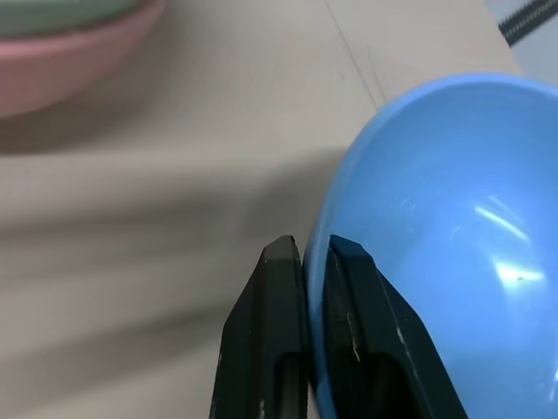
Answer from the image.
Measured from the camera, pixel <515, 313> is 144 mm away.
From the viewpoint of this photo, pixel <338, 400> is 65 mm away.
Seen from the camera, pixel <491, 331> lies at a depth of 141 mm.
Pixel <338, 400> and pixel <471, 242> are 107 mm apart.
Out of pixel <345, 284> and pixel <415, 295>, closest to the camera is pixel <345, 284>.
